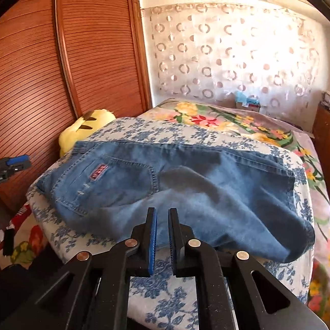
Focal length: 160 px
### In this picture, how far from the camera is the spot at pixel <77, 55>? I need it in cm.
I'd say 68.7 cm.

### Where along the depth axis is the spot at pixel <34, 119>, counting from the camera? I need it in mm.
585 mm.

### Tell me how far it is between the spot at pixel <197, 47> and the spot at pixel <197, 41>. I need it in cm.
About 8.4 cm, straight-line.

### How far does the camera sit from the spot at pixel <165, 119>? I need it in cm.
Depth: 105.8 cm.

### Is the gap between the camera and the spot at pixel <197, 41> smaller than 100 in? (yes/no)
yes

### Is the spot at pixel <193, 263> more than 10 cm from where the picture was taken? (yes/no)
no

